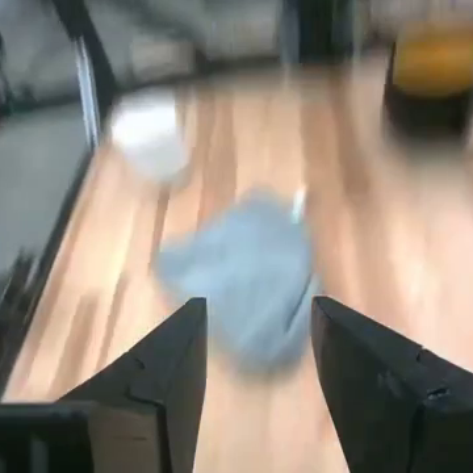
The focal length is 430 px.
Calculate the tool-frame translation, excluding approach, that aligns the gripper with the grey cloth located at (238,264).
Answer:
10 mm to the right and 127 mm down
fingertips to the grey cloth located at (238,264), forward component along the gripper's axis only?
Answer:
318 mm
